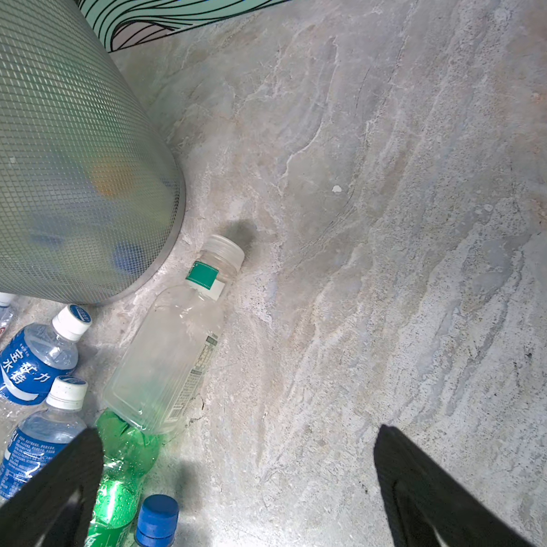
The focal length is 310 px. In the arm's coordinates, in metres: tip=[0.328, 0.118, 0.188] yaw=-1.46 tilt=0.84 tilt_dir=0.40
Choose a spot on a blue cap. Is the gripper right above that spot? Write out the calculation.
Blue cap: at (159, 511)
Going straight down, the gripper lands at: (296, 403)
Error right in the image: about -0.105 m
Error up in the image: about -0.072 m
Image right, in the arm's axes = (cos(yaw), sin(yaw)) = (cos(-1.46), sin(-1.46)) = (0.111, -0.994)
Image up, in the arm's axes = (-sin(yaw), cos(yaw)) = (0.994, 0.111)
Move = error right * image right + error up * image up = -0.105 * (0.111, -0.994) + (-0.072) * (0.994, 0.111) = (-0.083, 0.096) m
Goal = tip + move = (0.328, 0.118) + (-0.083, 0.096) = (0.245, 0.214) m
Distance to move = sqrt((-0.083)^2 + 0.096^2) = 0.127 m
Lined up (within 0.02 m)? 0.127 >= 0.02, so no
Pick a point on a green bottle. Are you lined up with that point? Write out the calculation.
Green bottle: at (131, 449)
Going straight down, the gripper lands at: (296, 403)
Error right in the image: about -0.127 m
Error up in the image: about -0.031 m
Image right, in the arm's axes = (cos(yaw), sin(yaw)) = (cos(-1.46), sin(-1.46)) = (0.111, -0.994)
Image up, in the arm's axes = (-sin(yaw), cos(yaw)) = (0.994, 0.111)
Move = error right * image right + error up * image up = -0.127 * (0.111, -0.994) + (-0.031) * (0.994, 0.111) = (-0.045, 0.123) m
Goal = tip + move = (0.328, 0.118) + (-0.045, 0.123) = (0.283, 0.241) m
Distance to move = sqrt((-0.045)^2 + 0.123^2) = 0.131 m
Lined up (within 0.02 m)? 0.131 >= 0.02, so no
